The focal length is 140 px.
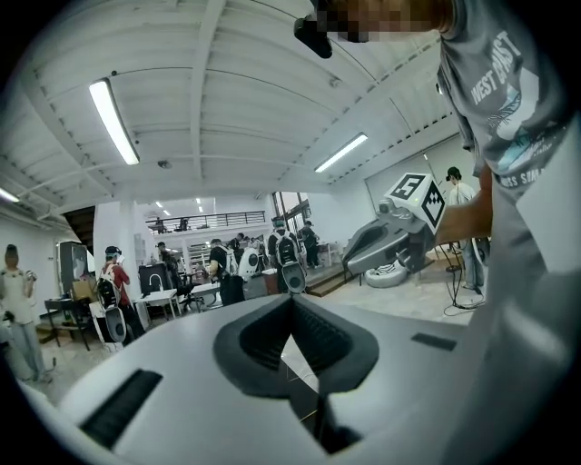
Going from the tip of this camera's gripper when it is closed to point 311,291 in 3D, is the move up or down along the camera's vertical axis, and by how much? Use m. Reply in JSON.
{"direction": "down", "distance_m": 1.330}

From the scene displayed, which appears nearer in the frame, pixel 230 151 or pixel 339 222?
pixel 230 151

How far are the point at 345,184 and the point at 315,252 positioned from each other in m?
2.46

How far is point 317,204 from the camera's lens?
16.667 ft

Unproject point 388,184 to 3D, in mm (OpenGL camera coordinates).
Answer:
(2630, 1232, -3112)

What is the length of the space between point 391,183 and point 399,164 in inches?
21.41

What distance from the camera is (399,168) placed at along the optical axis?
2.78 metres

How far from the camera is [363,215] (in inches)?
147.74

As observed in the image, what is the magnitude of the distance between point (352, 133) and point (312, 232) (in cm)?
327.1

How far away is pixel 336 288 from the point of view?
9.739ft

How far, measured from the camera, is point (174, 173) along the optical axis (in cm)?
201.6

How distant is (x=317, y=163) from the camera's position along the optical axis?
2.99 metres

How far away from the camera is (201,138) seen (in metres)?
1.54

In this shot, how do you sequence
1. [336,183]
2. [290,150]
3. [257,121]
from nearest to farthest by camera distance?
[257,121] < [290,150] < [336,183]

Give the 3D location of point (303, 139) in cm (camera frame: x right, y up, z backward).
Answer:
(22.5, 157.6, -210.3)

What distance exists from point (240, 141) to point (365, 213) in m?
3.61

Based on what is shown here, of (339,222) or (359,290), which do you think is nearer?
(359,290)

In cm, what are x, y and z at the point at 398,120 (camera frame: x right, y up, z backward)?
(194.5, 200.5, -168.7)

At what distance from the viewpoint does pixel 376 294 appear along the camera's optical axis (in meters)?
2.15

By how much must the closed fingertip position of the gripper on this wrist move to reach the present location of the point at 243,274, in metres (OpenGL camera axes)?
(-0.618, -0.521, -1.583)

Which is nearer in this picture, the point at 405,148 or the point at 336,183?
the point at 405,148

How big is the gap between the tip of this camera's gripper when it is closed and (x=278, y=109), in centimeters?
208.6

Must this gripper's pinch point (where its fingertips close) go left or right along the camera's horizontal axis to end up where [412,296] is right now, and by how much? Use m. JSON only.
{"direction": "right", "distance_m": 1.939}

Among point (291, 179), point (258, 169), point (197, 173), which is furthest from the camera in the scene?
point (291, 179)

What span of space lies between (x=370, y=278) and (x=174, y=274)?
4.18 meters

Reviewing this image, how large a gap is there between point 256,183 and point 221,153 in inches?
45.47

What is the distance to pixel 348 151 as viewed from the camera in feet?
6.72
